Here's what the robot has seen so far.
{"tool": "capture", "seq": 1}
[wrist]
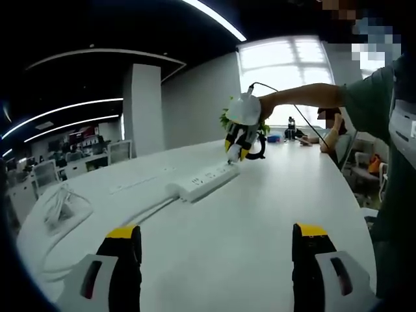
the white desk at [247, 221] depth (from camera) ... 19.6 centimeters
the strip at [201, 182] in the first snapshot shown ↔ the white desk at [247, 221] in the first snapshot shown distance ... 14.0 centimeters
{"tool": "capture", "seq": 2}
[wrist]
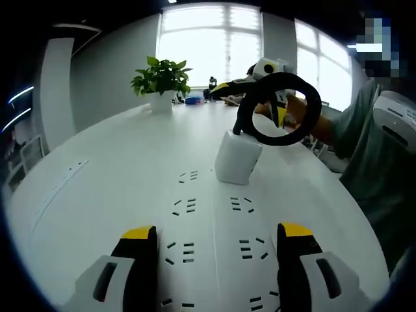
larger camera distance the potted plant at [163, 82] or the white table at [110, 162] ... The potted plant
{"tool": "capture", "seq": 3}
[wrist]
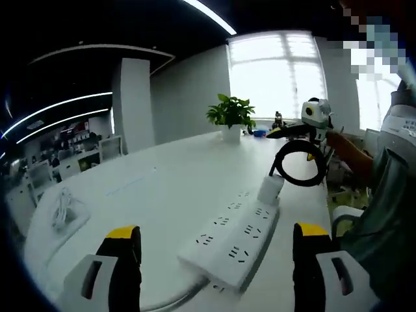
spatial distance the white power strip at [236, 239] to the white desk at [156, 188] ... 28.7 centimeters
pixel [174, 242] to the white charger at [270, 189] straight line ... 18.7 centimeters
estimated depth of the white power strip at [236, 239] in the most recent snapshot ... 16.7 centimeters
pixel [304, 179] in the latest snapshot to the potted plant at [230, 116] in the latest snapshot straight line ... 67.5 centimeters
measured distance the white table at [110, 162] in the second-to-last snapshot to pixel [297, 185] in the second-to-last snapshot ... 35.3 centimeters
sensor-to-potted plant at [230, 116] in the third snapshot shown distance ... 89.6 centimeters
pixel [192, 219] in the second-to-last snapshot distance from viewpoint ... 10.5 centimeters
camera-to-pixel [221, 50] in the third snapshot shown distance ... 204.3 centimeters
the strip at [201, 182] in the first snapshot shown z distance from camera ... 30.2 centimeters
